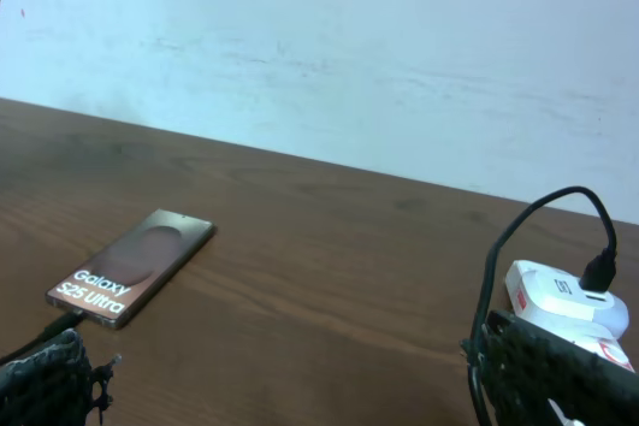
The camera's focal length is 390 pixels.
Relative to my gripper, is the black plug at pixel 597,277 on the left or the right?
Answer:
right
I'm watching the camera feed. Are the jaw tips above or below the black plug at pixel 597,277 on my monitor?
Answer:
below
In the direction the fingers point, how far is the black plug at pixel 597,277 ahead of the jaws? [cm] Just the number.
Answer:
17.6
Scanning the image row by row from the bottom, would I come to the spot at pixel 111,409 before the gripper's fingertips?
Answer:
yes
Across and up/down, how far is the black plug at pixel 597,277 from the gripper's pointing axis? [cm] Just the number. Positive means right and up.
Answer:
24.4, -9.3
